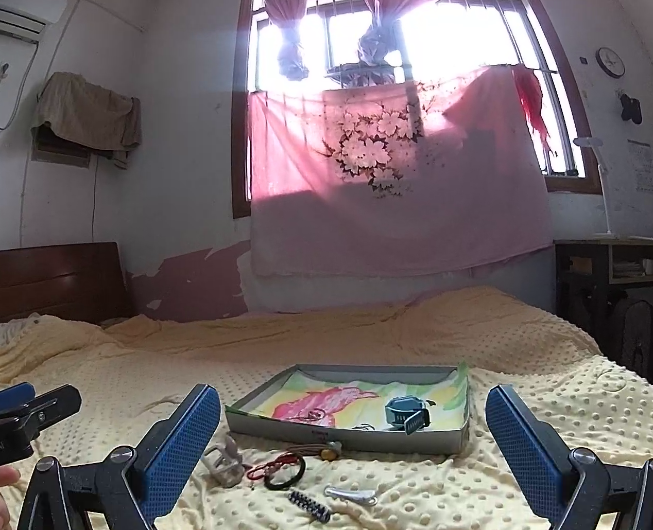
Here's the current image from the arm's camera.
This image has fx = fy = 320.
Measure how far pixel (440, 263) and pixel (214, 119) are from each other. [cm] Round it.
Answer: Around 136 cm, point to point.
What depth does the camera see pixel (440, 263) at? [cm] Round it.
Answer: It's 124 cm away.
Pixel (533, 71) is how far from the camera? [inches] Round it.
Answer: Approximately 44 in.
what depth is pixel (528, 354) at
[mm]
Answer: I'd estimate 571 mm.
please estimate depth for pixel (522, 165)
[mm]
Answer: About 1120 mm from the camera.
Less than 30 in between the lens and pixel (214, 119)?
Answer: no
